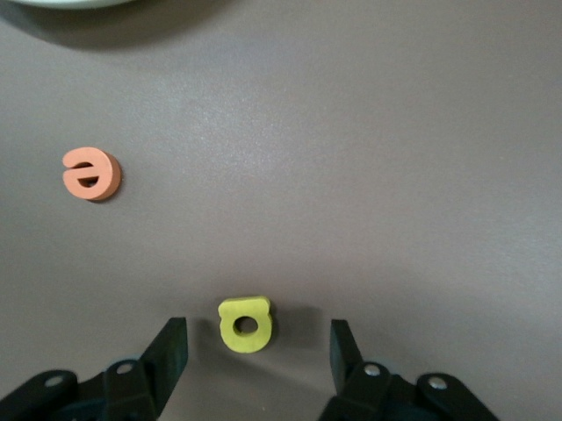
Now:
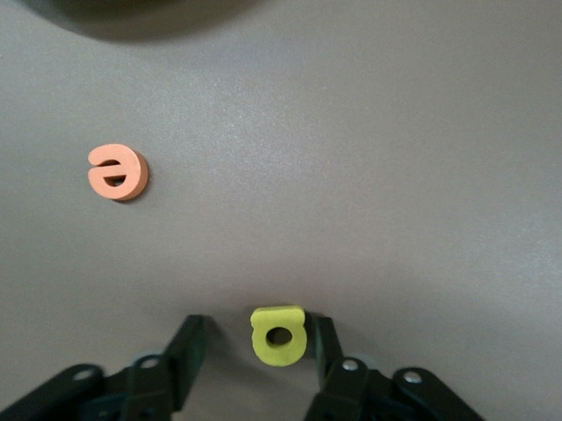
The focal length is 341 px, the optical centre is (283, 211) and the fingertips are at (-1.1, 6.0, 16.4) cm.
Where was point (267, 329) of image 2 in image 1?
[234, 318]
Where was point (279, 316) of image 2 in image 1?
[245, 306]
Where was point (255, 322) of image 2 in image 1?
[223, 312]
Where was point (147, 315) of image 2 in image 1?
[124, 308]
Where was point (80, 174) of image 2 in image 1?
[55, 177]
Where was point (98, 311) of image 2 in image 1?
[77, 306]
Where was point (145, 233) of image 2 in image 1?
[119, 231]
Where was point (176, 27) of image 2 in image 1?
[143, 35]
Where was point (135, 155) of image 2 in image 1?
[107, 157]
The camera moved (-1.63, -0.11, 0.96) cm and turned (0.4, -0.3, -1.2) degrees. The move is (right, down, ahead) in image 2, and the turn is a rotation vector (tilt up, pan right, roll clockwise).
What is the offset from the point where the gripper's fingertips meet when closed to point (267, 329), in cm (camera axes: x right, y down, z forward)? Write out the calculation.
In image 1: (234, 318)
Lens distortion: small
With the camera's turn undone = (234, 318) rotated by (-0.4, 0.3, 1.2) degrees = (233, 320)
Parallax in x = 233 - 267 = -34 px
Pixels from centre = 233 - 283 = -50 px
Depth = (focal length * move right - pixels from centre * move ahead) / parallax = (341 * (-1.63) - (-50) * 0.96) / (-34) = (-555.83 - (-48)) / (-34) = -507.83 / (-34) = 14.9 cm
Right of the camera = (x - centre x) * depth / focal length = (267 - 283) * 14.9 / 341 = -0.7 cm
Down from the camera = (y - centre y) * depth / focal length = (329 - 211) * 14.9 / 341 = 5.2 cm
Offset = (right, down, depth) - fingertips = (-0.7, 5.2, 14.9) - (-1.1, 6.0, 16.4) = (0.4, -0.8, -1.5) cm
Between the fingers? yes
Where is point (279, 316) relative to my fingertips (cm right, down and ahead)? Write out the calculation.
In image 1: (245, 306)
Lens distortion: small
With the camera's turn undone = (245, 306) rotated by (-0.4, 0.3, 1.2) degrees = (245, 308)
Parallax in x = 245 - 279 = -34 px
Pixels from centre = 245 - 283 = -38 px
Depth = (focal length * move right - pixels from centre * move ahead) / parallax = (341 * (-1.63) - (-38) * 0.96) / (-34) = (-555.83 - (-36.48)) / (-34) = -519.35 / (-34) = 15.3 cm
Right of the camera = (x - centre x) * depth / focal length = (279 - 283) * 15.3 / 341 = -0.2 cm
Down from the camera = (y - centre y) * depth / focal length = (316 - 211) * 15.3 / 341 = 4.7 cm
Offset = (right, down, depth) - fingertips = (-0.2, 4.7, 15.3) - (-1.1, 6.0, 16.4) = (0.9, -1.3, -1.1) cm
Between the fingers? maybe
